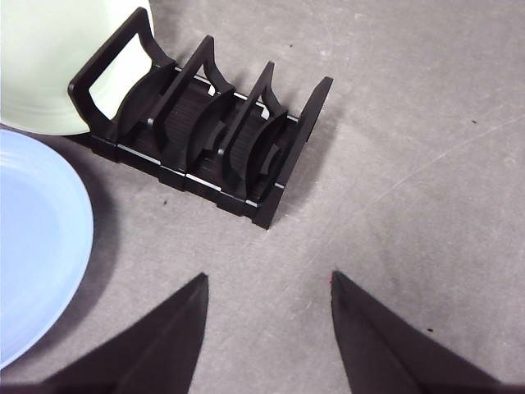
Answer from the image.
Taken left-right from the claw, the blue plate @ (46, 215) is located 18.0 cm to the left.
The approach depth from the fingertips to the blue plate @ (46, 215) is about 17.0 cm.
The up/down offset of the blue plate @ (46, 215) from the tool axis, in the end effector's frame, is 5.1 cm down.
